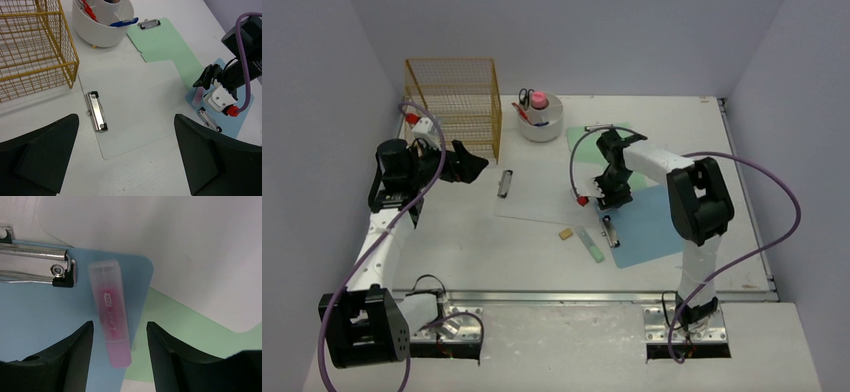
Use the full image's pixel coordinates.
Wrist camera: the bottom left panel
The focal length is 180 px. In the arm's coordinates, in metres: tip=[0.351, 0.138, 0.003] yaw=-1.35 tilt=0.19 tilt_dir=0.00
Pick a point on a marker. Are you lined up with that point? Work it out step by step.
Marker: pixel (111, 322)
Spot straight below the gripper: (119, 324)
Gap right in the picture ~ -0.006 m
Gap up in the picture ~ 0.003 m
Picture right, in the arm's axes = (cos(yaw), sin(yaw)) = (cos(-1.35), sin(-1.35)) = (0.219, -0.976)
Picture up, in the arm's axes = (-sin(yaw), cos(yaw)) = (0.976, 0.219)
Move = gap right * picture right + gap up * picture up = -0.006 * (0.219, -0.976) + 0.003 * (0.976, 0.219) = (0.002, 0.007) m
New position = tip + move = (0.351, 0.138) + (0.002, 0.007) = (0.353, 0.145) m
Distance to move = sqrt(0.002**2 + 0.007**2) = 0.007 m
Lined up (within 0.02 m)? 0.007 < 0.02, so yes
